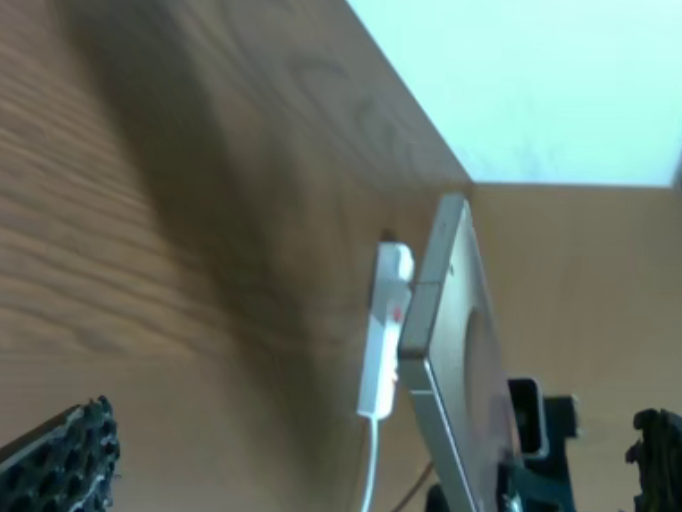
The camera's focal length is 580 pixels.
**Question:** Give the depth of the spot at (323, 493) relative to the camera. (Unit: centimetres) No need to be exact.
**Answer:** Looks like 62 centimetres.

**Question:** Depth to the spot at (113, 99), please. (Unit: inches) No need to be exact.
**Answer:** Its depth is about 13 inches.

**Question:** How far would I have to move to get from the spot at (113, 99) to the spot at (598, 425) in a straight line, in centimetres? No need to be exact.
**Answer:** It's about 92 centimetres.

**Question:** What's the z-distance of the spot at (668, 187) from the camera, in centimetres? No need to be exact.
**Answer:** 98 centimetres from the camera.

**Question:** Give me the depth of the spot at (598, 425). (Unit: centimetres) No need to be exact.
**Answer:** It's about 96 centimetres away.

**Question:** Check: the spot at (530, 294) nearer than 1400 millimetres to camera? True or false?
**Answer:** True.

